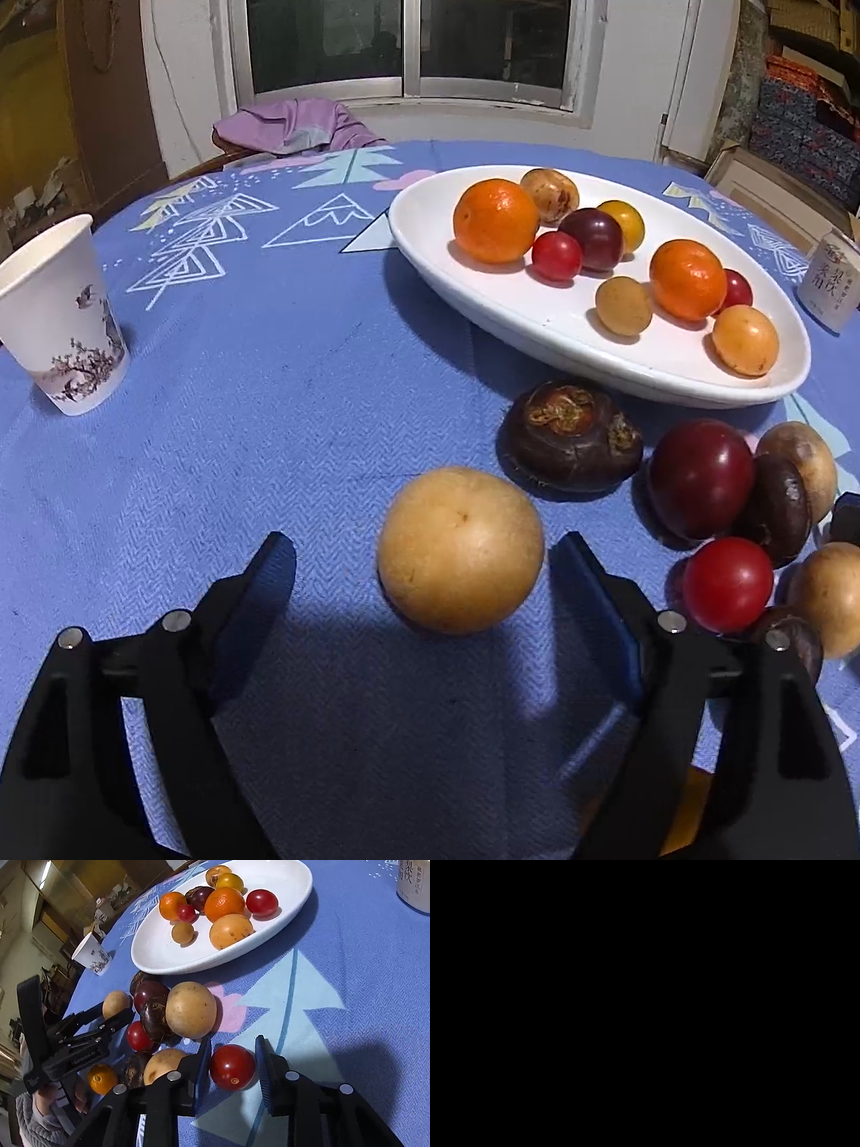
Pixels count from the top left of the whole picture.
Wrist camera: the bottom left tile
Estimate the red tomato at (232, 1067)'s real width, not how big it looks in the image. In inches, please.

1.1 inches.

how far away is the small orange at (101, 1078) from the camera in this shot
In inches, please.

5.5 inches.

At what distance from the camera does the red tomato at (232, 1067) appear? In inches, please.

3.9 inches.

